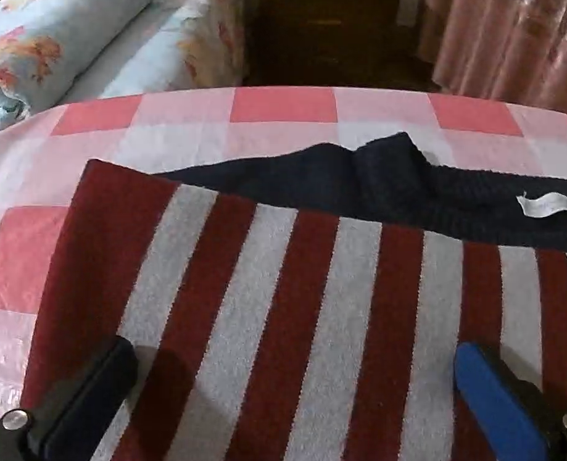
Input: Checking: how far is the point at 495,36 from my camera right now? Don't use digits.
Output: seventy-nine centimetres
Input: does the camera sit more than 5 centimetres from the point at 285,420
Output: yes
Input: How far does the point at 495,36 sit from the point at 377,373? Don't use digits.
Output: one hundred two centimetres
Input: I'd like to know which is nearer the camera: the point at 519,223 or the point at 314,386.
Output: the point at 314,386
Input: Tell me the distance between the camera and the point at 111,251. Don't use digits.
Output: thirteen centimetres
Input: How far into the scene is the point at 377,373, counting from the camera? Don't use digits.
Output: ten centimetres
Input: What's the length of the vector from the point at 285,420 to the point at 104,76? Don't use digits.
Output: sixty-nine centimetres
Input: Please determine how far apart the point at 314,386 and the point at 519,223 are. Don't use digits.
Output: eleven centimetres
